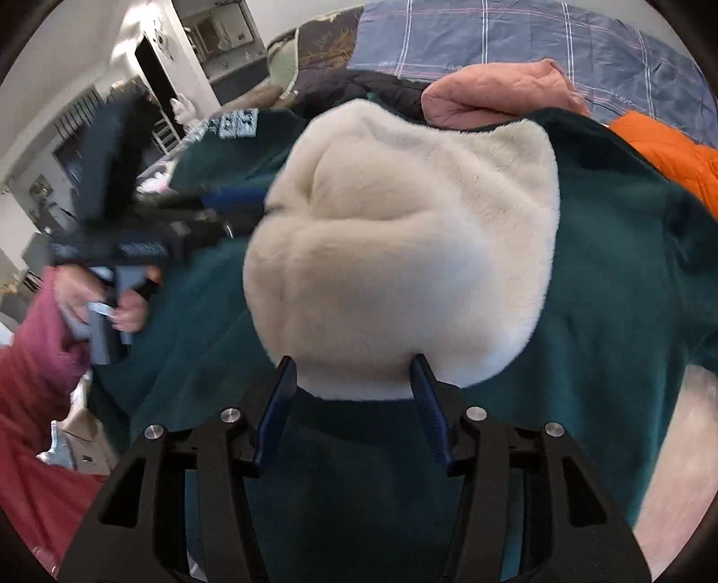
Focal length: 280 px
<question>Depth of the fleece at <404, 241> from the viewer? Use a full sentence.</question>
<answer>The scene depth at the fleece at <404, 241> is 4.1 in.</answer>
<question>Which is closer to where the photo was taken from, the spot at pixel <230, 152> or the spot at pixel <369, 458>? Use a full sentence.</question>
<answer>Looking at the spot at pixel <230, 152> and the spot at pixel <369, 458>, the camera sits closer to the spot at pixel <369, 458>.</answer>
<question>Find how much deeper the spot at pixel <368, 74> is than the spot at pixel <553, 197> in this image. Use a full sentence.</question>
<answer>The additional distance from the camera to the spot at pixel <368, 74>, beyond the spot at pixel <553, 197>, is 8.3 in.</answer>
